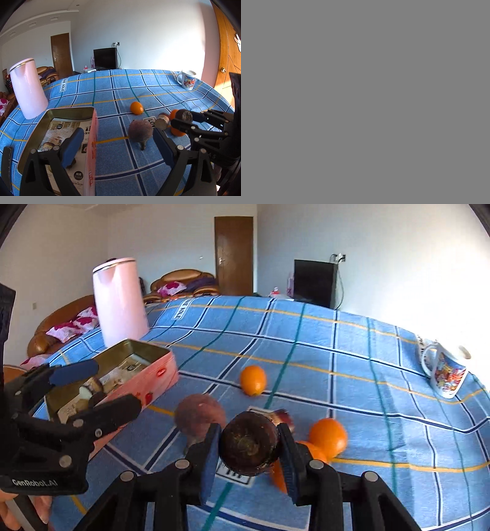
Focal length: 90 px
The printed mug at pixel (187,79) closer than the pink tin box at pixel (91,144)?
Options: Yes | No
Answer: No
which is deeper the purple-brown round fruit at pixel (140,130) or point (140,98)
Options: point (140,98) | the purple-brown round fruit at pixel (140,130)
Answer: point (140,98)
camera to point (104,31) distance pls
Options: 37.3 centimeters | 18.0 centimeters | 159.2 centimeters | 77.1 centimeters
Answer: 159.2 centimeters
